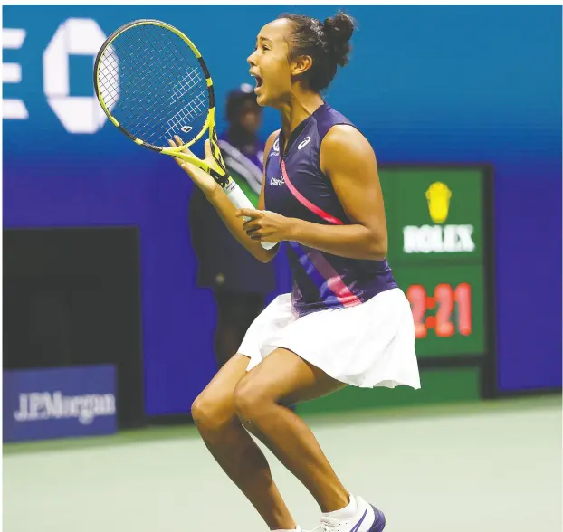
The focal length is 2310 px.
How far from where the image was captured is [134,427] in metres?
11.6

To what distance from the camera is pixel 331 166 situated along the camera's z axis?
20.3 ft

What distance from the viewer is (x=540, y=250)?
1306 centimetres

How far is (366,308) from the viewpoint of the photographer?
6.37m

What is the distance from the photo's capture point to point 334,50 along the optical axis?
256 inches

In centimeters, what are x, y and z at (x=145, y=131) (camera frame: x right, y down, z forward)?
(-60, -59, 1018)

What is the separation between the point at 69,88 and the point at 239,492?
2.80 meters

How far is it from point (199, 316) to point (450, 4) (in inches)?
89.5

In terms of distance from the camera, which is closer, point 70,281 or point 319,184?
point 319,184

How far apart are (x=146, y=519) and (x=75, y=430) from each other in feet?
10.4

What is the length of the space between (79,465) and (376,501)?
208 cm

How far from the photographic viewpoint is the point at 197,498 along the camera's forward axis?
29.0 ft

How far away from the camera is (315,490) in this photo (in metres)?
6.19

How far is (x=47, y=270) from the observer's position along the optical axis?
1121 cm

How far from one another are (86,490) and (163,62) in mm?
2029

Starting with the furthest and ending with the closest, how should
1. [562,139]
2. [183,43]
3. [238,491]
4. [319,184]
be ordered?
[562,139] → [183,43] → [238,491] → [319,184]

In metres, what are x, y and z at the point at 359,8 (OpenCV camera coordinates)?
(0.41, -1.35, 12.12)

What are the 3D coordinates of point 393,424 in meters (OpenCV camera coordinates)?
(0.57, 0.81, 11.76)

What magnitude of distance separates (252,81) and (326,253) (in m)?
5.41

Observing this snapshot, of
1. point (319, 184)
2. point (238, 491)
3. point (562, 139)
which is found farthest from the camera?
point (562, 139)

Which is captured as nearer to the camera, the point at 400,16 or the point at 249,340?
the point at 249,340

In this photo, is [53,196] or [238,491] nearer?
[238,491]

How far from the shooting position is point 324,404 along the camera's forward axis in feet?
40.2
